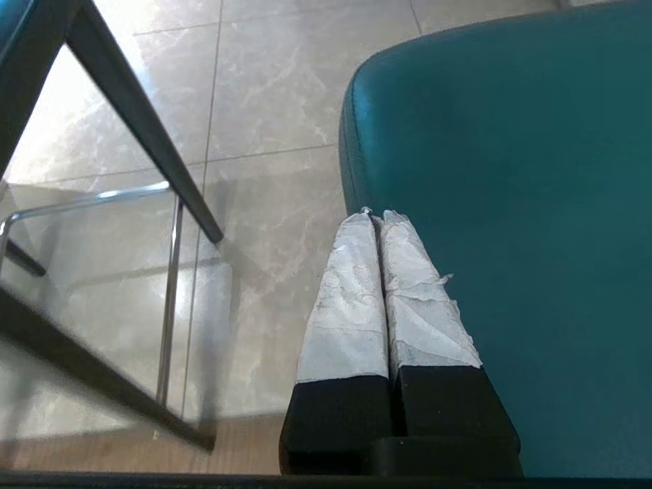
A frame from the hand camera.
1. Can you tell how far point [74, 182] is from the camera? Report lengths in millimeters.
It's 1070 mm away.
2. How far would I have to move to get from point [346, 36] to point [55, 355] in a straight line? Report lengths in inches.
They're about 46.5 in apart.
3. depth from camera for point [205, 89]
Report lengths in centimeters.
123.0 cm, roughly.
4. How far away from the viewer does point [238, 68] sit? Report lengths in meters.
About 1.264 m from the camera.
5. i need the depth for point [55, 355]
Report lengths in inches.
The camera is 16.8 in from point [55, 355].
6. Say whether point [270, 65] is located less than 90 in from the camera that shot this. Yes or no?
Yes.
